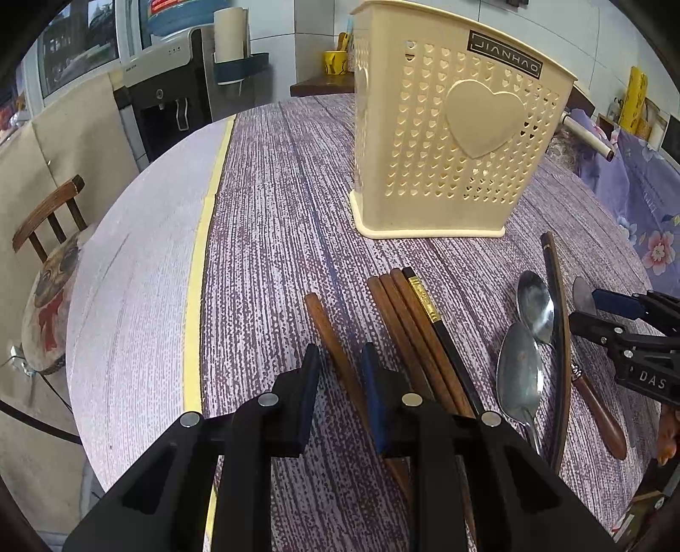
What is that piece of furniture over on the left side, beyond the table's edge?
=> A wooden chair
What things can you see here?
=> Basket, chopsticks, spoons, grippers, table, chair
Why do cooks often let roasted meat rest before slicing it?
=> Resting helps the meat hold on to more of its juices when it is cut.
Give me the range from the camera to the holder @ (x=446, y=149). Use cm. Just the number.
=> 12.5
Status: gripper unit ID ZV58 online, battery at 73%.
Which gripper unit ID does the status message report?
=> The gripper unit ID is ZV58.
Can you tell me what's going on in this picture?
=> Gripper jaws reach over a round covered table where eating utensils lie in front of a plastic container, with a room in the background.
